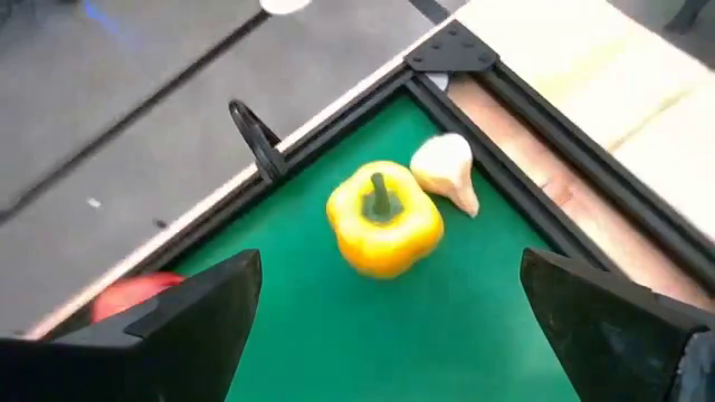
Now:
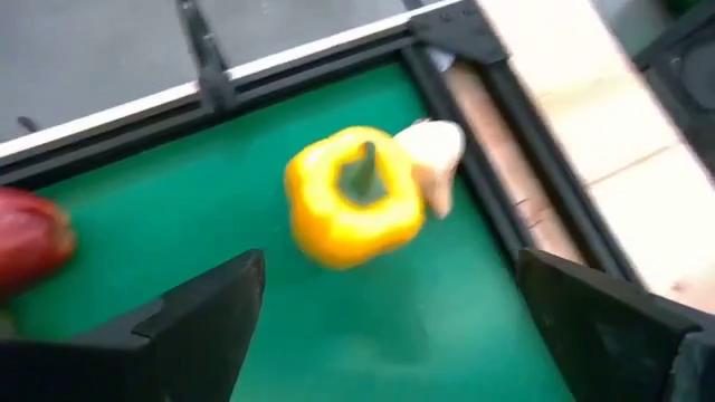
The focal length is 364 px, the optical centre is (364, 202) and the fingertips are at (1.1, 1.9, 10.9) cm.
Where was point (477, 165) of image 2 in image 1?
[494, 163]
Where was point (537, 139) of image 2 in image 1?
[546, 122]
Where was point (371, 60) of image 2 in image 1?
[382, 102]
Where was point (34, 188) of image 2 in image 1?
[171, 269]
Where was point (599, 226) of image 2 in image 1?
[633, 185]
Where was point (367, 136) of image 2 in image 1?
[375, 169]
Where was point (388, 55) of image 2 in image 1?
[394, 92]
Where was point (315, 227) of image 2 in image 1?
[352, 249]
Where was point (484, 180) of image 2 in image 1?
[503, 174]
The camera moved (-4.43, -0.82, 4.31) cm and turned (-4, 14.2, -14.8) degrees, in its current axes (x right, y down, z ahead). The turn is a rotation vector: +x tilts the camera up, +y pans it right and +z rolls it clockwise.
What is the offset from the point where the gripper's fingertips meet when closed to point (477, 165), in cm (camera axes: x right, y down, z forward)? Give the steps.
Same point in image 1: (494, 163)
Lens distortion: small
Corrected for the turn = (494, 163) rotated by (4, -14.2, 14.8) degrees = (409, 162)
Parallax in x = 409 - 477 = -68 px
Pixels from centre = 409 - 364 = 45 px
Depth = (focal length * move right - pixels from centre * move ahead) / parallax = (364 * (-4.43) - 45 * 4.31) / (-68) = (-1612.52 - 193.95) / (-68) = -1806.47 / (-68) = 26.6 cm
Right of the camera = (x - centre x) * depth / focal length = (477 - 364) * 26.6 / 364 = 8.3 cm
Down from the camera = (y - centre y) * depth / focal length = (165 - 202) * 26.6 / 364 = -2.7 cm
Offset = (right, down, depth) - fingertips = (8.3, -2.7, 26.6) - (1.1, 1.9, 10.9) = (7.2, -4.6, 15.7) cm
If I closed now, would that point be between the fingertips? no
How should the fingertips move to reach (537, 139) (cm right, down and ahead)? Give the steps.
Same point in image 1: (546, 122)
Lens distortion: small
Corrected for the turn = (546, 122) rotated by (4, -14.2, 14.8) degrees = (462, 138)
Parallax in x = 462 - 537 = -75 px
Pixels from centre = 462 - 364 = 98 px
Depth = (focal length * move right - pixels from centre * move ahead) / parallax = (364 * (-4.43) - 98 * 4.31) / (-75) = (-1612.52 - 422.38) / (-75) = -2034.9 / (-75) = 27.1 cm
Right of the camera = (x - centre x) * depth / focal length = (537 - 364) * 27.1 / 364 = 12.9 cm
Down from the camera = (y - centre y) * depth / focal length = (139 - 202) * 27.1 / 364 = -4.7 cm
Offset = (right, down, depth) - fingertips = (12.9, -4.7, 27.1) - (1.1, 1.9, 10.9) = (11.8, -6.6, 16.2) cm
If I closed now, would that point be between the fingertips? no
